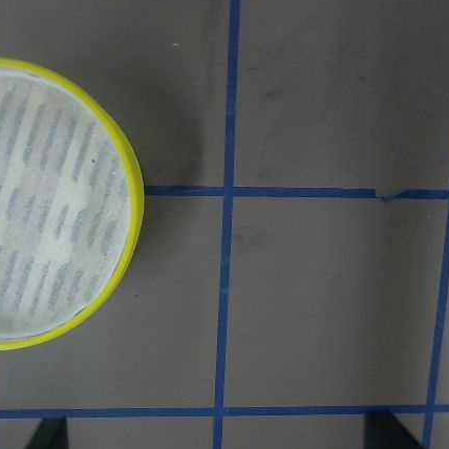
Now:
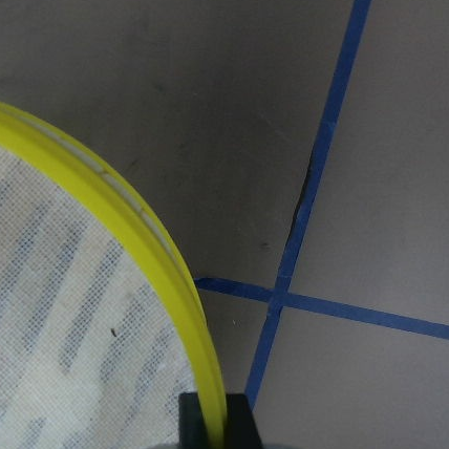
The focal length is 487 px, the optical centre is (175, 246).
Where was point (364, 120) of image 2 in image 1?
out of view
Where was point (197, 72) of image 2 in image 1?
[383, 64]
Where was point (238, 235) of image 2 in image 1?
[422, 159]
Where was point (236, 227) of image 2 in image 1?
[420, 154]
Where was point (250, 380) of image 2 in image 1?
[444, 254]
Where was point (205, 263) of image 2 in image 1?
[404, 181]
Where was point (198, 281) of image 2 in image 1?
[402, 194]
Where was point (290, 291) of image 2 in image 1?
out of view
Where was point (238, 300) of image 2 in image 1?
[429, 201]
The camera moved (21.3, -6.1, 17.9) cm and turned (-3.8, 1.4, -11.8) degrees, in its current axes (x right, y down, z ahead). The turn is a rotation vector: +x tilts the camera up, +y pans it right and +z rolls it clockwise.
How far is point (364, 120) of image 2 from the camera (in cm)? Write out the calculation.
Same point in image 1: out of view, so can't triangulate
Estimated depth ≈ 29.8 cm
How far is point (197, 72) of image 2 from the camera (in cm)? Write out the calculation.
Same point in image 1: (383, 64)
Lens distortion: small
With the camera's turn undone = (383, 64) rotated by (3.8, -1.4, 11.8) degrees = (410, 75)
Disparity in x = 410 − 197 = 213 px
Pixels from centre = 410 − 175 = 235 px
Depth = (focal length × move right − pixels from centre × move ahead) / disparity = (487 × 21.3 − 235 × 17.9) / 213 = (10373.1 − 4206.5) / 213 = 6166.6 / 213 = 29.0 cm
